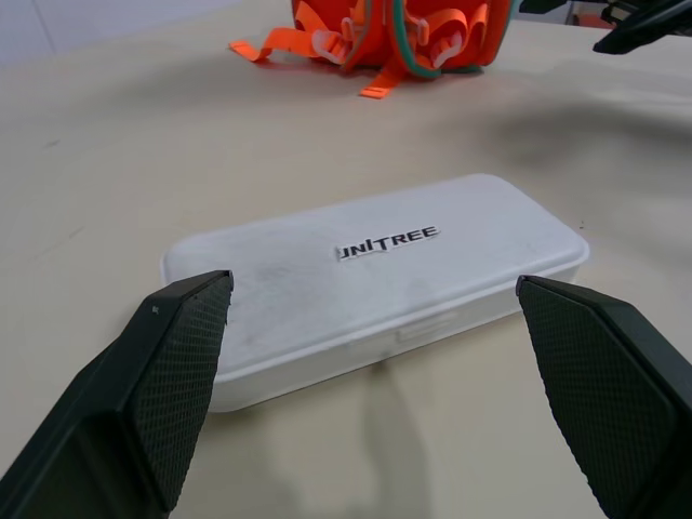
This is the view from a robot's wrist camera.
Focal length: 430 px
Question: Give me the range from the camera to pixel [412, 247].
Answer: Approximately 6.6 in.

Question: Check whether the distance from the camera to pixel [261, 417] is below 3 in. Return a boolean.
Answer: False

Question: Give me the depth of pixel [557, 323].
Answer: Approximately 3.4 in.

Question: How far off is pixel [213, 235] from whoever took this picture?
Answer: Approximately 6.8 in.

